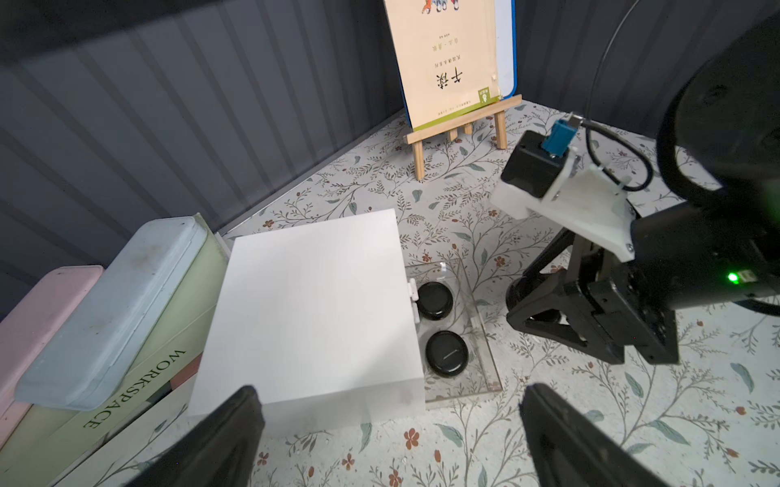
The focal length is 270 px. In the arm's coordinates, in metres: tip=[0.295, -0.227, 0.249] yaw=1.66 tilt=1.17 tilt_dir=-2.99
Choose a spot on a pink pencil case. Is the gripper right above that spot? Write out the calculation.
Pink pencil case: at (74, 281)
Going straight down, the gripper lands at: (423, 457)
Error right in the image ≈ -0.380 m
Error up in the image ≈ 0.147 m
Image right, in the arm's axes = (cos(yaw), sin(yaw)) = (cos(1.66), sin(1.66)) = (-0.089, 0.996)
Image up, in the arm's axes = (-sin(yaw), cos(yaw)) = (-0.996, -0.089)
Move = error right · image right + error up · image up = -0.380 · (-0.089, 0.996) + 0.147 · (-0.996, -0.089) = (-0.113, -0.392) m
Goal = tip + move = (0.295, -0.227) + (-0.113, -0.392) = (0.182, -0.619) m
Distance to move = √((-0.113)² + (-0.392)²) = 0.408 m
Lined up (within 0.02 m)? 0.408 ≥ 0.02, so no
